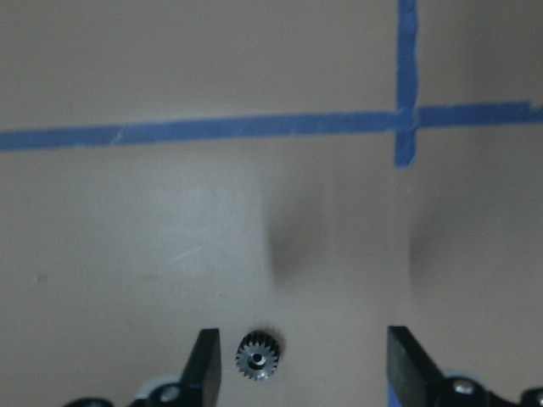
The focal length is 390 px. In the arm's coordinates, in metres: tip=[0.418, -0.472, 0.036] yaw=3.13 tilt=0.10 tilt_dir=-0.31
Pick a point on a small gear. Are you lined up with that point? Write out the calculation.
Small gear: pixel (257, 355)
Going straight down, the gripper lands at: (304, 308)
Gap right in the picture ~ -0.025 m
Gap up in the picture ~ -0.024 m
Picture right, in the arm's axes = (cos(yaw), sin(yaw)) = (cos(3.13), sin(3.13)) = (-1.000, 0.012)
Picture up, in the arm's axes = (-sin(yaw), cos(yaw)) = (-0.012, -1.000)
Move = gap right * picture right + gap up * picture up = -0.025 * (-1.000, 0.012) + (-0.024) * (-0.012, -1.000) = (0.025, 0.024) m
Goal = tip + move = (0.418, -0.472) + (0.025, 0.024) = (0.443, -0.448) m
Length of the move = sqrt(0.025**2 + 0.024**2) = 0.035 m
Lined up (within 0.02 m)? 0.035 >= 0.02, so no
